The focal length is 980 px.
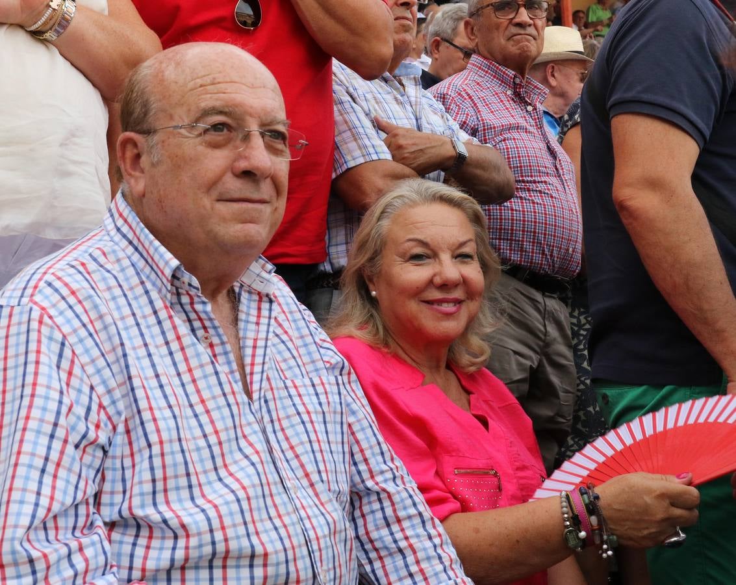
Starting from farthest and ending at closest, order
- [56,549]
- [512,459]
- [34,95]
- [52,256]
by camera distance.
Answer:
[512,459], [34,95], [52,256], [56,549]

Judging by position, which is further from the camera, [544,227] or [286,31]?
[544,227]

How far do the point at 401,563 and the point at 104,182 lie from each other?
1.20m

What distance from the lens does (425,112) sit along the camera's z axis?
3828mm

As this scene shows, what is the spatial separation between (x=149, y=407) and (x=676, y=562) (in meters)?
1.56

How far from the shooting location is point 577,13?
13711 mm

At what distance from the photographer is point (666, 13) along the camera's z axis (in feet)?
8.39

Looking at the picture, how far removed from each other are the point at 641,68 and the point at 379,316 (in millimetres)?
1106

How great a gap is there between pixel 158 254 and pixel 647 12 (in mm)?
1481

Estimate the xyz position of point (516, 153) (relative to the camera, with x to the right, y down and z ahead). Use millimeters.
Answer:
(629, -589, 4152)

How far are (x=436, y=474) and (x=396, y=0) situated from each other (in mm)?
2419

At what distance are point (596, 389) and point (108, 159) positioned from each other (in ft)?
5.02

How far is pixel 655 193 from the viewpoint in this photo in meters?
2.51

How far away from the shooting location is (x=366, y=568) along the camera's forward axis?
2299 millimetres

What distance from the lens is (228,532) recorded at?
1858 millimetres

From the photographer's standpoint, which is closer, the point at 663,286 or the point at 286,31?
the point at 663,286

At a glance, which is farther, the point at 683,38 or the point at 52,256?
the point at 683,38

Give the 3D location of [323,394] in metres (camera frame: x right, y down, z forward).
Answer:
(-0.10, 0.23, 2.23)

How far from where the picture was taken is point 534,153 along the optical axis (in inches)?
165

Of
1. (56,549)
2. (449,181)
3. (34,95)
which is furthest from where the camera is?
(449,181)

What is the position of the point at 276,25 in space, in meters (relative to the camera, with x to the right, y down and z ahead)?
(-0.28, -0.83, 3.04)

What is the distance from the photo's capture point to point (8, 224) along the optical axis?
2.28 meters

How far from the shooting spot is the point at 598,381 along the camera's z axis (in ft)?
9.24
